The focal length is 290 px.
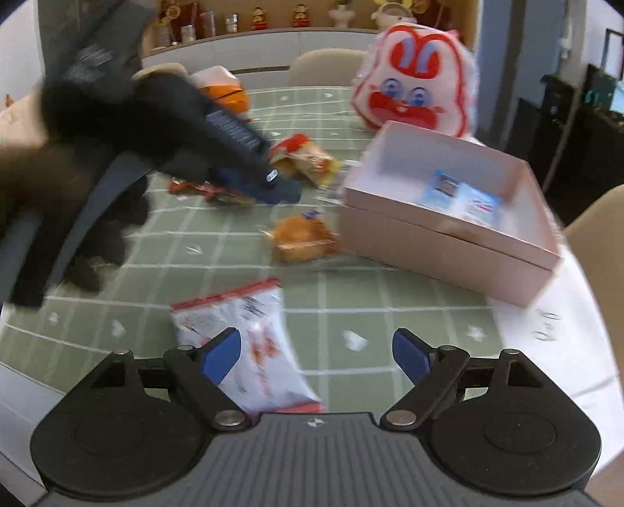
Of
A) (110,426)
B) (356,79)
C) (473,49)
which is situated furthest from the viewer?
(473,49)

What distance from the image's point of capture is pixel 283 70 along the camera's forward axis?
114.5cm

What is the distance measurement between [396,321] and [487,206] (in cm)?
18.4

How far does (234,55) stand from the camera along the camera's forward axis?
1.082 metres

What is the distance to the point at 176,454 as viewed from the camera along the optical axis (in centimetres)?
4.1

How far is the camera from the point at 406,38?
335 mm

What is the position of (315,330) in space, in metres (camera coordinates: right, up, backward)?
(0.000, -0.050, -0.211)

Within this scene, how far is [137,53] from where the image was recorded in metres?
1.010

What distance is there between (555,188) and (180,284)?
2.528 meters

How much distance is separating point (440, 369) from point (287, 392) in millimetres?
119

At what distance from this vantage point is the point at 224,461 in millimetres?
42

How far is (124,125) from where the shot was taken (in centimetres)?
10.2

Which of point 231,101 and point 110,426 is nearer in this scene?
point 110,426

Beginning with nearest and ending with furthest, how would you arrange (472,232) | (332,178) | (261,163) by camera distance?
1. (261,163)
2. (472,232)
3. (332,178)

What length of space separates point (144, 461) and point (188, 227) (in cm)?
29.0

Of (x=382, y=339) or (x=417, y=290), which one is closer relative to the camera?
(x=382, y=339)

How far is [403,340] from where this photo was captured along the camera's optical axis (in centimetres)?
11.7

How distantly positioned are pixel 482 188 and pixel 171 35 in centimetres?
166.1

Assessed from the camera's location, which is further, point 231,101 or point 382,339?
point 231,101

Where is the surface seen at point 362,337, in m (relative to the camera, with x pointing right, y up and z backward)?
(0.034, -0.055, -0.206)

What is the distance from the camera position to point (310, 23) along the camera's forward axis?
1.131 m

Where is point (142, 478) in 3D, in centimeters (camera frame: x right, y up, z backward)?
(-3.0, -3.7, -3.3)

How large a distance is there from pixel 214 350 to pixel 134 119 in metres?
0.109
